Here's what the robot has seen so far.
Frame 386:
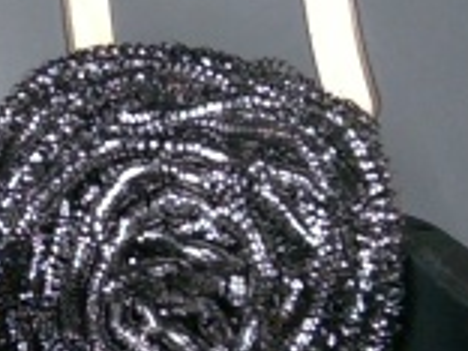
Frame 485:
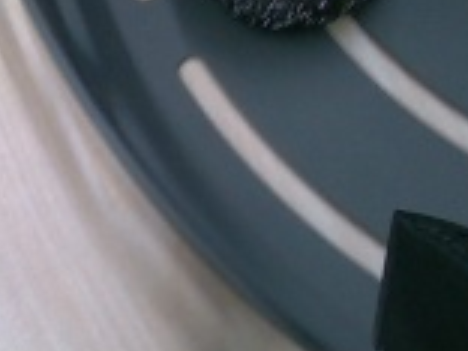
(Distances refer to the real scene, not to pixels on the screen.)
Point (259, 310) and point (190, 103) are 2.3 in apart.
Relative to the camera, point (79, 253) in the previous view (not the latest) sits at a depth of 2.5 in.
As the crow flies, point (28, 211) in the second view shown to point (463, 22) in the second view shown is 5.0 in.
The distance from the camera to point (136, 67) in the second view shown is 7.2 in.
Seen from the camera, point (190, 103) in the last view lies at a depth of 7.2 in.
